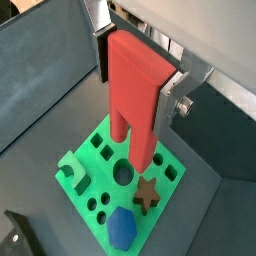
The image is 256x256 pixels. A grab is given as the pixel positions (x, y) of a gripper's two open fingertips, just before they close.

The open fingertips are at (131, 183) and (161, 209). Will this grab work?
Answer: Yes

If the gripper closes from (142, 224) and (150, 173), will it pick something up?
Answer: Yes

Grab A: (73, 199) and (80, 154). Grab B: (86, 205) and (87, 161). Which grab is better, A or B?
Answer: A

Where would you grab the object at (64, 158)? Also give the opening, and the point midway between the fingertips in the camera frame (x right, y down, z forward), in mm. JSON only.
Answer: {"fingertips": [[74, 197], [78, 154]], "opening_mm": 76, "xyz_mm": [-111, 80, 357]}

